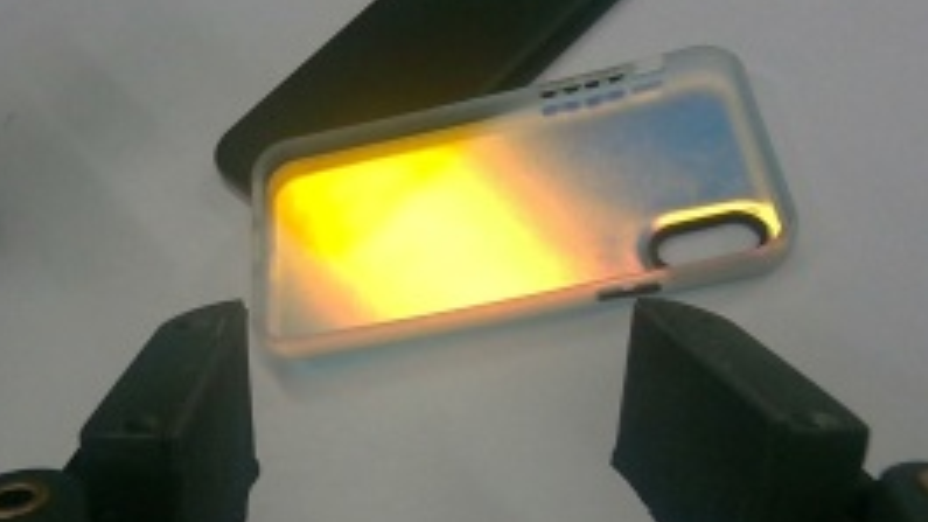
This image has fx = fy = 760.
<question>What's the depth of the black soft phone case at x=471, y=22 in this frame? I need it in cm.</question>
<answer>Around 26.1cm.</answer>
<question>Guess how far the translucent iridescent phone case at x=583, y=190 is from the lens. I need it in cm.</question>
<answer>Around 22.4cm.</answer>
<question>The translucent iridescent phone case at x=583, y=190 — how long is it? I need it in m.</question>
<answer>Around 0.156m.</answer>
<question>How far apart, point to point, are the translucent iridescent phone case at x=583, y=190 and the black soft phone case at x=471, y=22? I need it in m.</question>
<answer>Around 0.081m.</answer>
